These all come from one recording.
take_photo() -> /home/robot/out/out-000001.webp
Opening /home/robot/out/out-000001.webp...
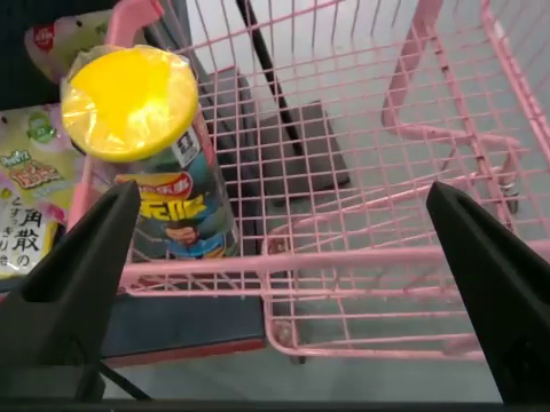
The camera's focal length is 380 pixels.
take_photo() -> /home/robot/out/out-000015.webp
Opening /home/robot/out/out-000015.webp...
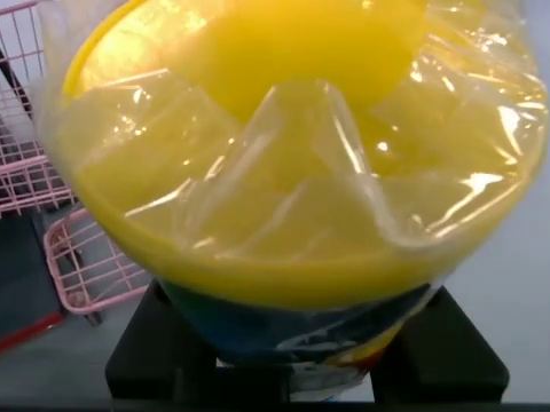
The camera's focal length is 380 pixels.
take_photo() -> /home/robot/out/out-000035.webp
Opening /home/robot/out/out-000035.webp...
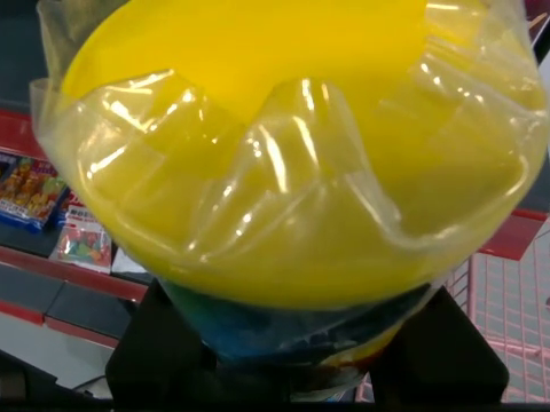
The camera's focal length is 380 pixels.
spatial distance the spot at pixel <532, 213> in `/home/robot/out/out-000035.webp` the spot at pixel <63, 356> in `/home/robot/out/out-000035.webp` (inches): 45.6
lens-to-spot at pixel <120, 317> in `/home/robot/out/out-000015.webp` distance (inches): 41.9
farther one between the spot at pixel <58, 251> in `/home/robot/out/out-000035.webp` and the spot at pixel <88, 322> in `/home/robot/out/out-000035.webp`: spot at pixel <88, 322> in `/home/robot/out/out-000035.webp`
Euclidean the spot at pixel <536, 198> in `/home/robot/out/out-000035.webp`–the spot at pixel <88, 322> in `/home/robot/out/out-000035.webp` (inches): 43.1
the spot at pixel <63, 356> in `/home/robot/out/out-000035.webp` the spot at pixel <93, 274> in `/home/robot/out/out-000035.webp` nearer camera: spot at pixel <93, 274> in `/home/robot/out/out-000035.webp`
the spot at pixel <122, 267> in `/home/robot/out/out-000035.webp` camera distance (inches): 26.9
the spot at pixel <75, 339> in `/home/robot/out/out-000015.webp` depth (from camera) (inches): 40.1
